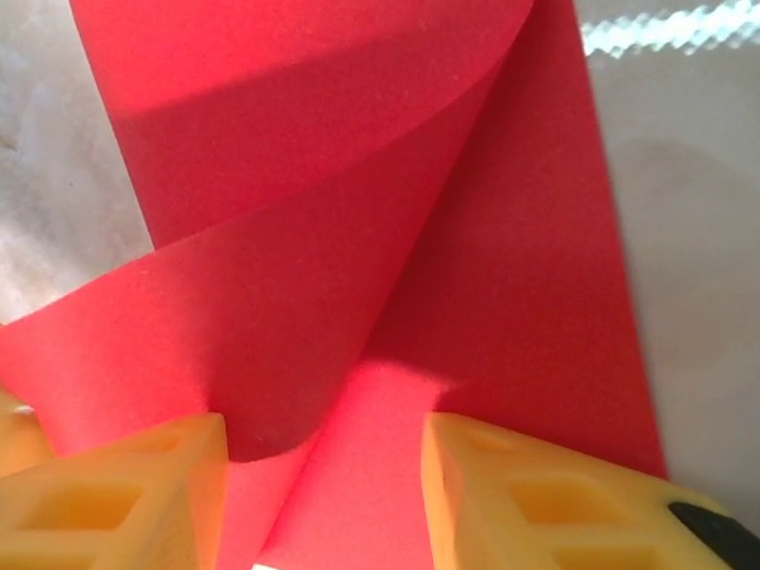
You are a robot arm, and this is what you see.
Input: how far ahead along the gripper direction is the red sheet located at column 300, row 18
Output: 0.015 m.
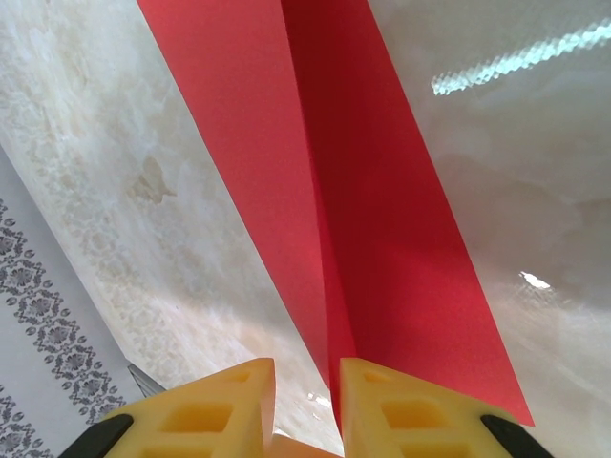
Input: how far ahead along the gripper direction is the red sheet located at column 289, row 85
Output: 0.047 m.
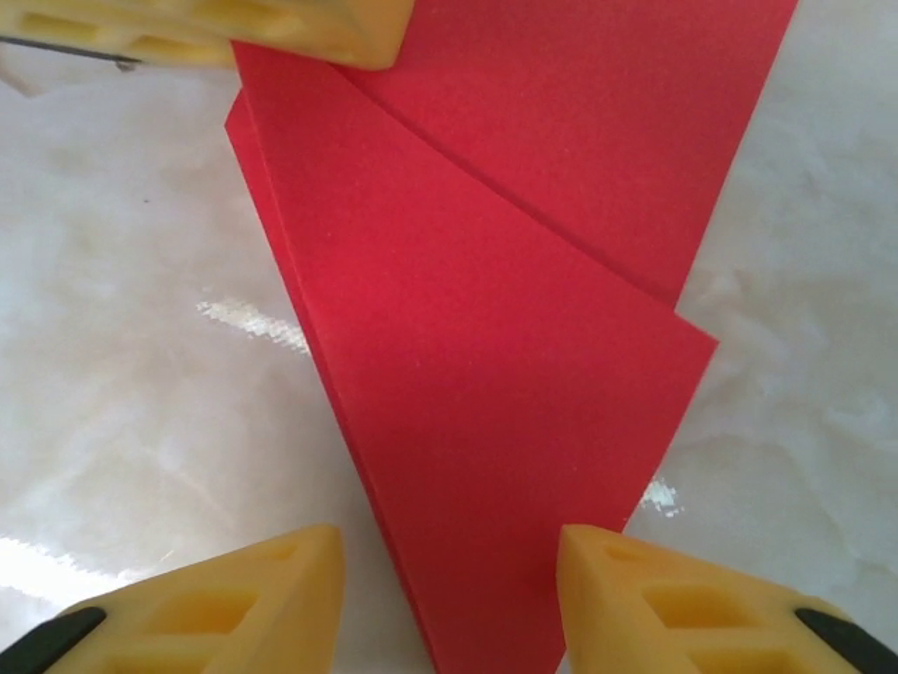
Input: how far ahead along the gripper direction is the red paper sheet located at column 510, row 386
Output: 0.022 m.
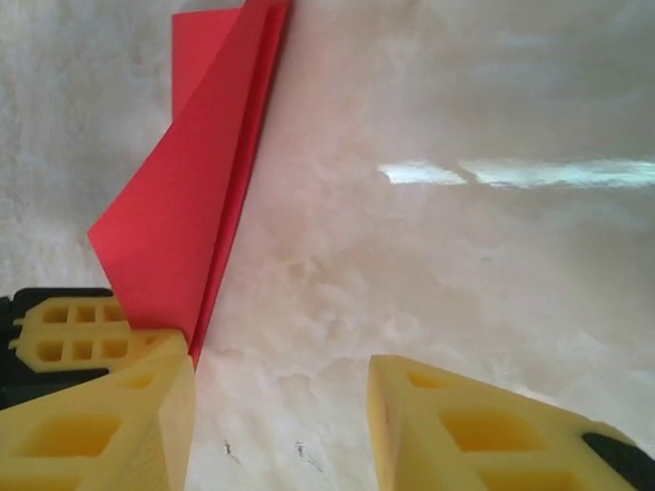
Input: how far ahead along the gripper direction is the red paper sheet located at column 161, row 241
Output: 0.078 m.
